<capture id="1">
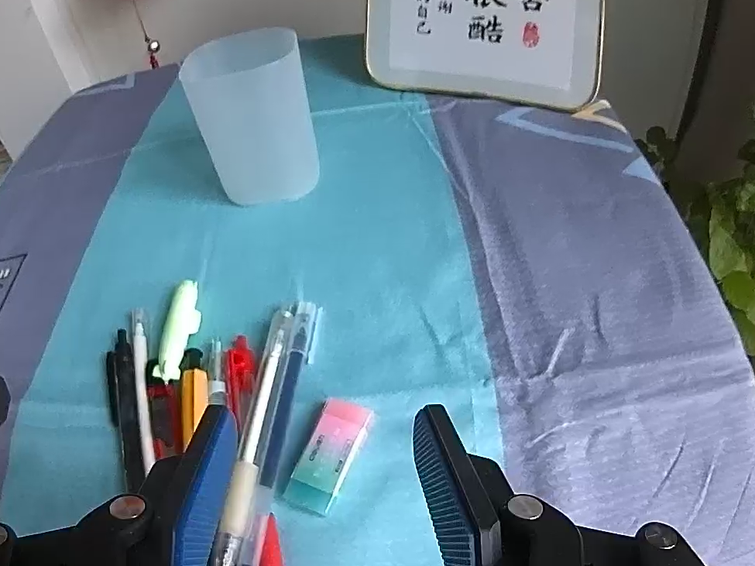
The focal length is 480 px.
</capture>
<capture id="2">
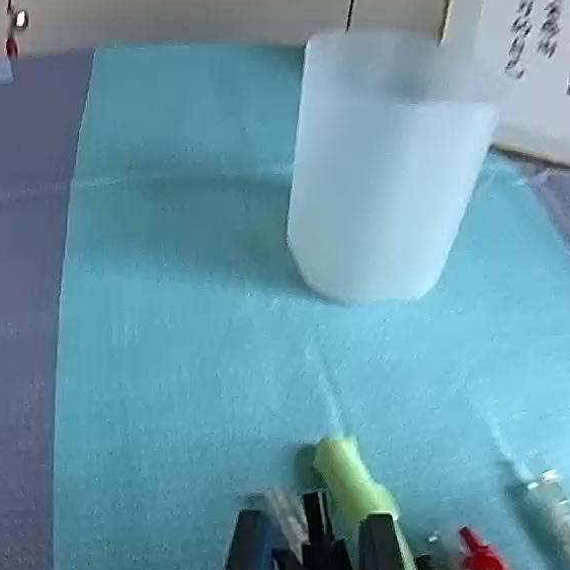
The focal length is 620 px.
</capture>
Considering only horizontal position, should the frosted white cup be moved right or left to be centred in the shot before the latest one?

Right

